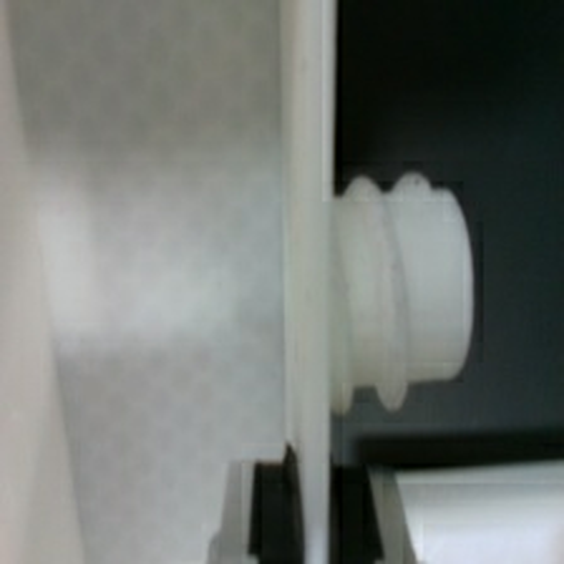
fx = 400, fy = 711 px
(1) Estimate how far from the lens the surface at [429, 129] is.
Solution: Roughly 9.9 centimeters
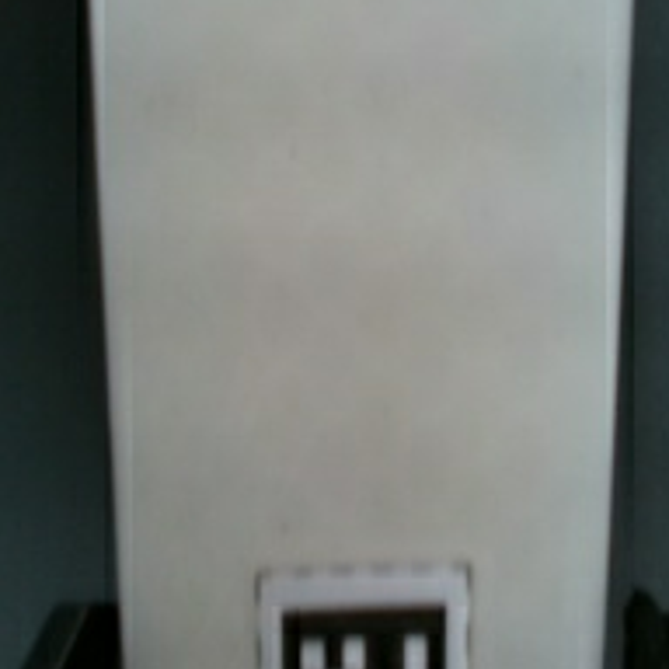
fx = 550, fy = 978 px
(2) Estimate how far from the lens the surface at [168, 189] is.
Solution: Roughly 6.3 centimeters
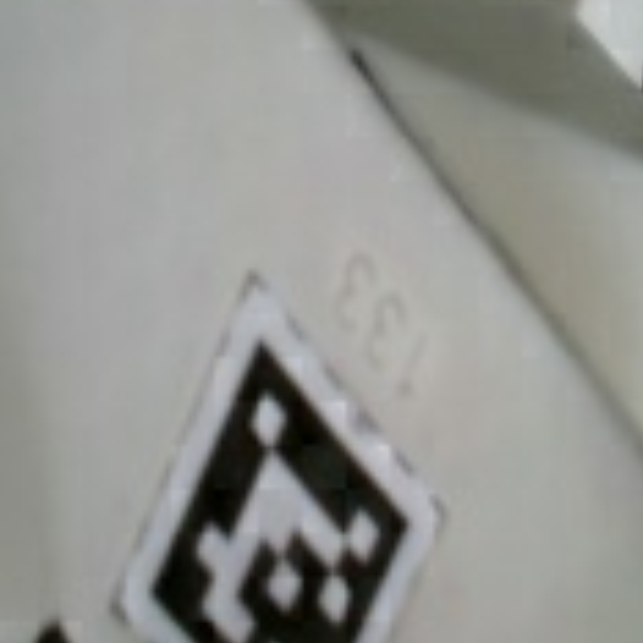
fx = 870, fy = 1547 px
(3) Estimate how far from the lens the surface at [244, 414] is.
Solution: Roughly 9.2 centimeters
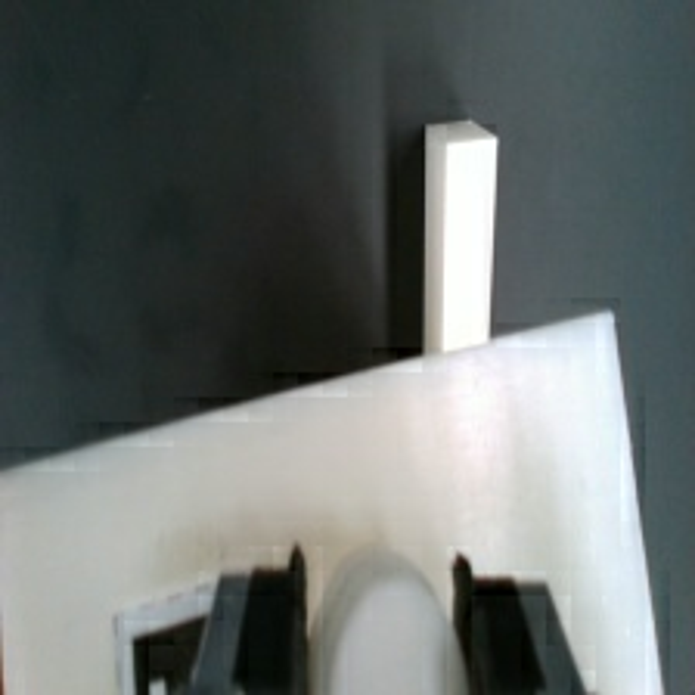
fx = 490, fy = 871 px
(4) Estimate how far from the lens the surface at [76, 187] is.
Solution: Roughly 20.3 centimeters
